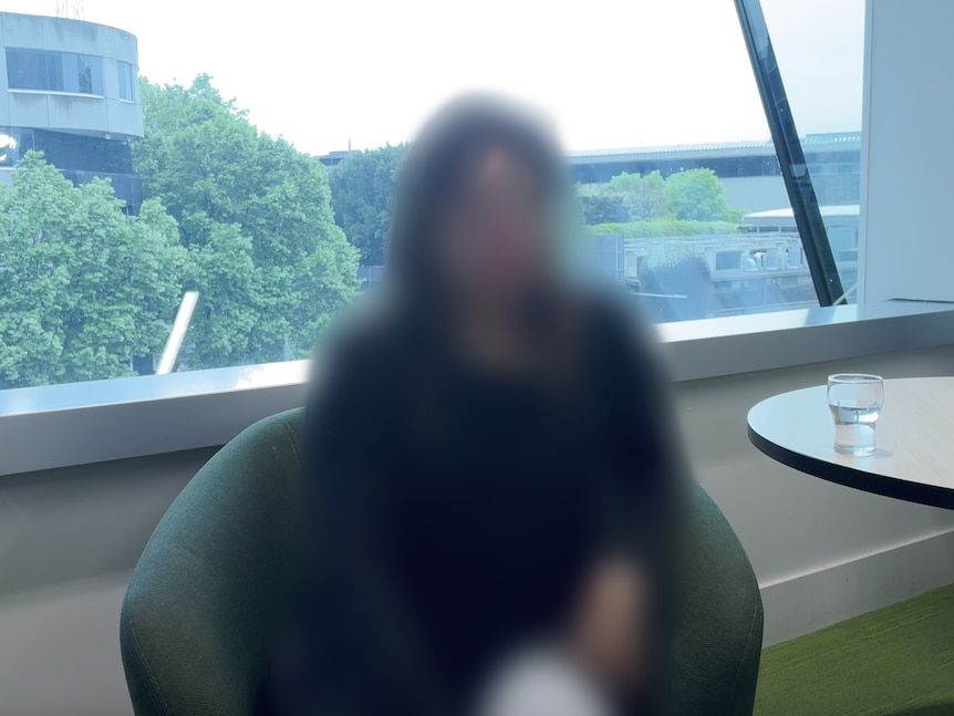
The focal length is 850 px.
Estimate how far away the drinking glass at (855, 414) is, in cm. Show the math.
Opposite edges: (854, 373), (854, 456)
Physical size ~ 12.9 cm
Size in pixels = 456 - 373 = 83 px
Distance from the camera = focal length * physical size / size in pixels = 850 * 12.9 / 83 = 132.1 cm
